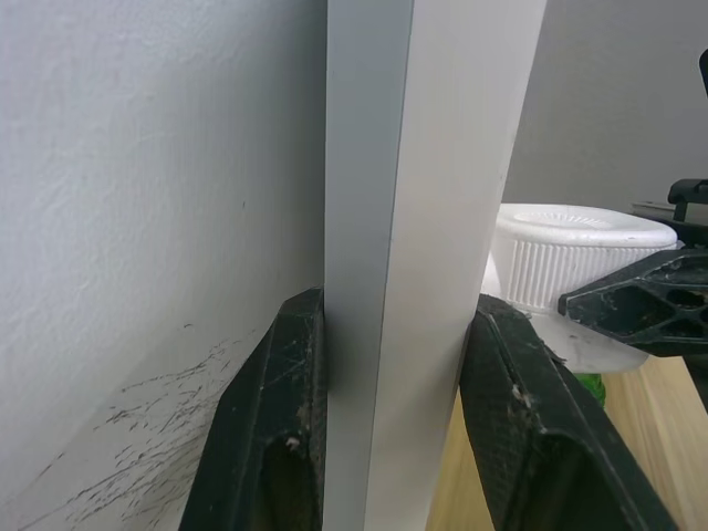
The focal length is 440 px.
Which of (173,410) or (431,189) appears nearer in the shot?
(431,189)

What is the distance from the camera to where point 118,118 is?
0.07m

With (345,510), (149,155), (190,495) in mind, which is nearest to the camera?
(190,495)

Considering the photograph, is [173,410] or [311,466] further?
[173,410]

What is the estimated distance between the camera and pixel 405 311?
2.95 inches

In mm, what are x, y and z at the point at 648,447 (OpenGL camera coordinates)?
(265, -158, -381)

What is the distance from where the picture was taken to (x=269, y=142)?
10.3 centimetres

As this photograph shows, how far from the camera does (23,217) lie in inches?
2.49

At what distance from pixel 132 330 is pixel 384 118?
0.06 meters

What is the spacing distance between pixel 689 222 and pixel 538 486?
0.364 ft

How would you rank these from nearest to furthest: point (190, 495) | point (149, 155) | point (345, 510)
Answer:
point (190, 495) → point (149, 155) → point (345, 510)

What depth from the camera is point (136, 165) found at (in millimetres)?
77

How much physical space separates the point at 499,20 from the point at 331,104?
0.086ft

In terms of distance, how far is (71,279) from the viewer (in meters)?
0.07

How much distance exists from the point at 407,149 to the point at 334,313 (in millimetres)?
33

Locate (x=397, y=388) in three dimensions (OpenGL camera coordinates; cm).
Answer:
(0.9, -2.3, -8.3)

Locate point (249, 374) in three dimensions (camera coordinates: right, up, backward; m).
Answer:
(-0.016, -0.017, -0.069)

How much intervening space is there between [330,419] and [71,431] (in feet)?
0.16

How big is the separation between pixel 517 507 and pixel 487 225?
44mm

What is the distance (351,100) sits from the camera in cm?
6.5

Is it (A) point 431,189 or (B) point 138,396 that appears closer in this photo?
(A) point 431,189

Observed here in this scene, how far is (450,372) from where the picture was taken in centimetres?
8.5

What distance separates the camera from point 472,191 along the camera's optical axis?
6.9 centimetres
